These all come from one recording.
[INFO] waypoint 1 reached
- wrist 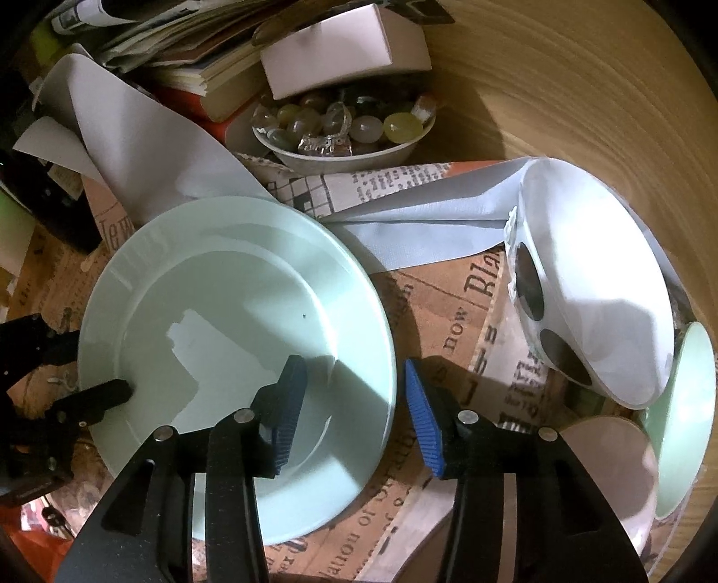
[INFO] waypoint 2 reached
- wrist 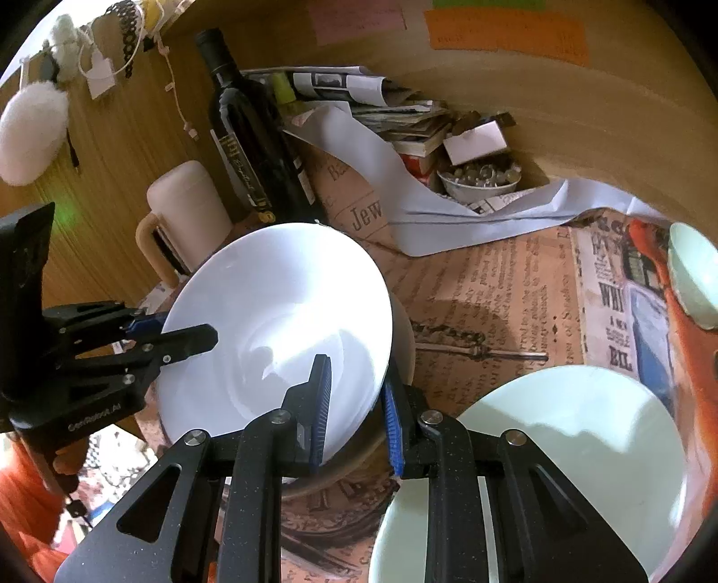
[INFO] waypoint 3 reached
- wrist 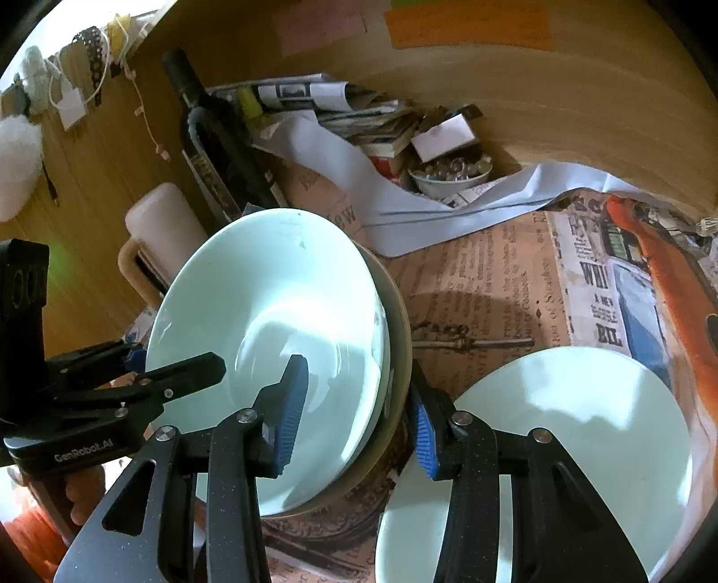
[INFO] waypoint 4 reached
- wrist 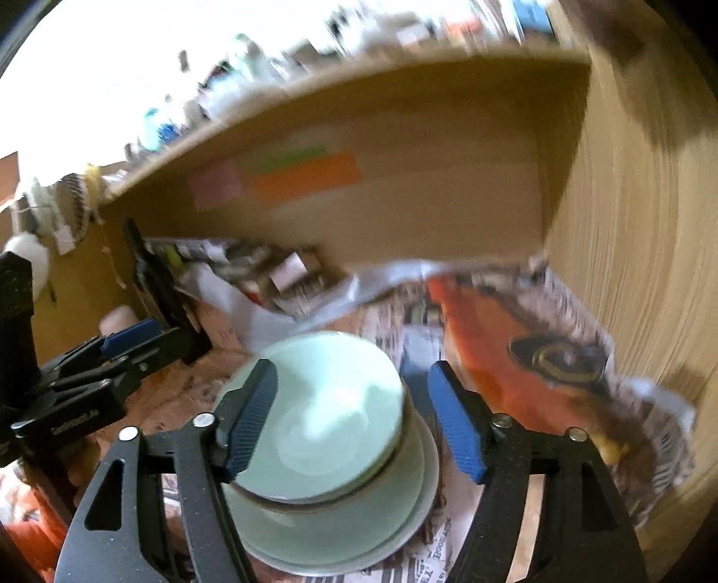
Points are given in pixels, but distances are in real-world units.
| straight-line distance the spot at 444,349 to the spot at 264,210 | 40.7 cm. |
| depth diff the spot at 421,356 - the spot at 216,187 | -14.9 cm. |
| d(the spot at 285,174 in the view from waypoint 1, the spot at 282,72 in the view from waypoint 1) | 5.3 cm. |
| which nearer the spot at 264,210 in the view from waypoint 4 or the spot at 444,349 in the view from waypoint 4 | The spot at 444,349 in the view from waypoint 4. |
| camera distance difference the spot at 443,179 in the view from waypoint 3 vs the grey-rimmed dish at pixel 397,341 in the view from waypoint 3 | 17.1 cm. |
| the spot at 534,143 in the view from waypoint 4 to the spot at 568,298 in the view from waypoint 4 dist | 24.8 cm. |
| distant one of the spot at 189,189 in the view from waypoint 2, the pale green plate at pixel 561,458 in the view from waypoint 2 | The spot at 189,189 in the view from waypoint 2. |
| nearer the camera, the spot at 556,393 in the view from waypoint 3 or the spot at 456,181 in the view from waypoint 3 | The spot at 556,393 in the view from waypoint 3. |
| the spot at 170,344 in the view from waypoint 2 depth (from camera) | 12.5 cm. |
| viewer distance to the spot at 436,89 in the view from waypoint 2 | 27.6 cm. |
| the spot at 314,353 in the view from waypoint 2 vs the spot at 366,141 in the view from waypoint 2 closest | The spot at 314,353 in the view from waypoint 2. |
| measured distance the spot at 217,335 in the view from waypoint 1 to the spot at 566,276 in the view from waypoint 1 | 18.4 cm. |
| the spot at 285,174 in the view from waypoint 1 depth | 12.4 cm. |
